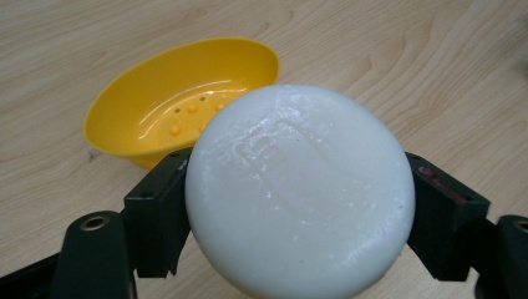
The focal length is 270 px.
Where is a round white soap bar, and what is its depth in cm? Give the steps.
Position in the image: (299, 188)
Endpoints: (186, 191), (412, 191)
Span in the image = 412 - 186 = 226 px
Actual span ≈ 6.1 cm
Distance = focal length × actual span / span in the image = 270 × 6.1 / 226 = 7.3 cm
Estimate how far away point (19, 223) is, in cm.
18.2
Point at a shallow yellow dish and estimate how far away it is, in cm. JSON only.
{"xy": [152, 110], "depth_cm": 19.3}
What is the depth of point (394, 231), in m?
0.067
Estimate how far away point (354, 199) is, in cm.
6.9
